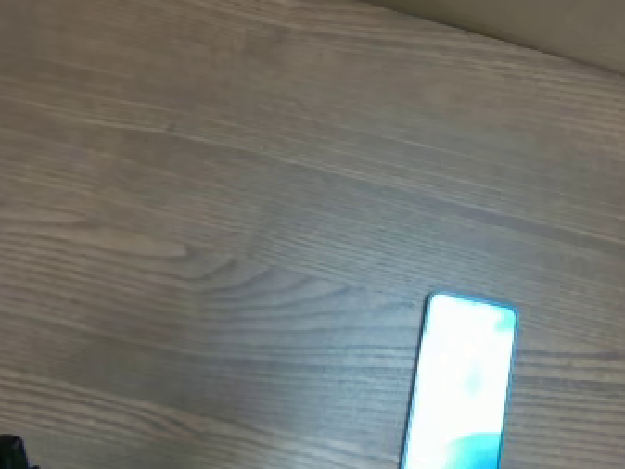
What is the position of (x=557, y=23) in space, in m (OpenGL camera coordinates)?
(0.211, 0.182, -0.520)

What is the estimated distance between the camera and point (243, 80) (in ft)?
1.699

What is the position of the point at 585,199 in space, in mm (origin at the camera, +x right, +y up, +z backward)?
(239, 31, -525)

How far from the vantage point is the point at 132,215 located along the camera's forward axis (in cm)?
48.1

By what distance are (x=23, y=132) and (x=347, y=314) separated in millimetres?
297

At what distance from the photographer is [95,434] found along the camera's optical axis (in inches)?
17.38

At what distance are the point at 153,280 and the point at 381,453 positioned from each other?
22.2cm

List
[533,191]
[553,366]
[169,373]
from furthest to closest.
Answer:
[533,191] > [553,366] > [169,373]

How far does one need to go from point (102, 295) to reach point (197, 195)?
0.107 metres

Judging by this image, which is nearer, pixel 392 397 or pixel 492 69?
pixel 392 397

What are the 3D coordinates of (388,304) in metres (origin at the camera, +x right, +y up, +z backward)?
(0.061, -0.057, -0.485)

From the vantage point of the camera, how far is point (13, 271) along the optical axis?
462mm

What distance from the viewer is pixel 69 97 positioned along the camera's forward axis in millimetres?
499

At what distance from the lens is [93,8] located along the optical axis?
519 mm

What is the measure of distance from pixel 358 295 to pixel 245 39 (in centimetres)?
24.0

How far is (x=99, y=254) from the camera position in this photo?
1.548ft

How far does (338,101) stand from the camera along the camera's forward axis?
0.522m

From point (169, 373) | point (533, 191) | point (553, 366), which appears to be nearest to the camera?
point (169, 373)

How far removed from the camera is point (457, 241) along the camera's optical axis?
50.3 cm

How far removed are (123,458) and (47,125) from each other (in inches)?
10.58

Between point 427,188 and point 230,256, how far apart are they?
175mm

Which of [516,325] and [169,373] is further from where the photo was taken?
[516,325]

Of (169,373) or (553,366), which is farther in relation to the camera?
(553,366)
